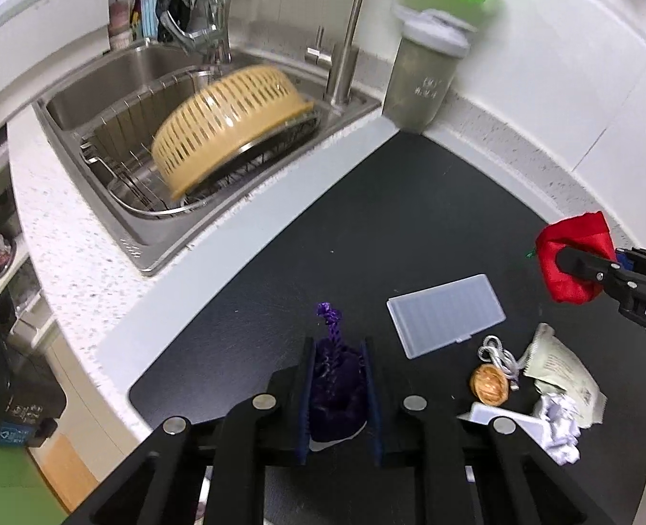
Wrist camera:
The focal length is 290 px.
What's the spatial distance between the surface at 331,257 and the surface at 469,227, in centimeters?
That's roughly 16.1 centimeters.
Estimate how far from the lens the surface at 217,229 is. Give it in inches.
The camera is 9.5 inches from the surface at 217,229.
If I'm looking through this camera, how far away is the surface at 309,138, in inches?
12.7 inches.
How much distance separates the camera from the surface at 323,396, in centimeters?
I'd estimate 9.9 centimeters.
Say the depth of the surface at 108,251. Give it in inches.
The depth is 8.5 inches.
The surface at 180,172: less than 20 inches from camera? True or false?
True
